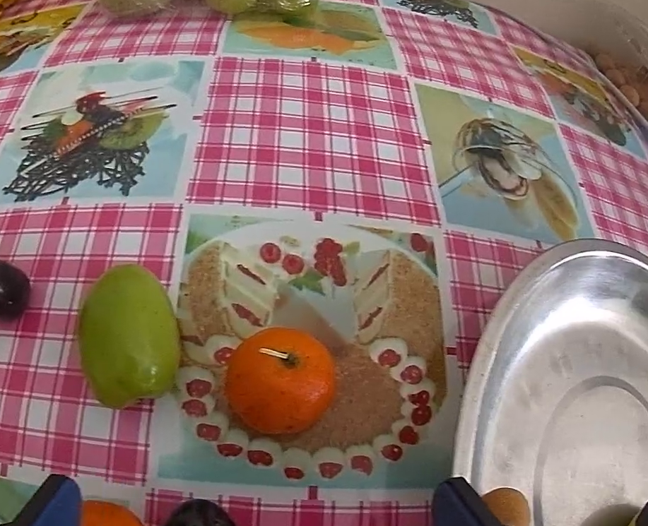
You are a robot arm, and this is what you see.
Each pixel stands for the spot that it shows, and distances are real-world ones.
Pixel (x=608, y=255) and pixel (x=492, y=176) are 3 in apart.
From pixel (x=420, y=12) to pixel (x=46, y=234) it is 14 in.
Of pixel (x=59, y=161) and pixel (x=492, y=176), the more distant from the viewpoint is pixel (x=492, y=176).
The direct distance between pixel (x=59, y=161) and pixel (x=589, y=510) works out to 13 in.
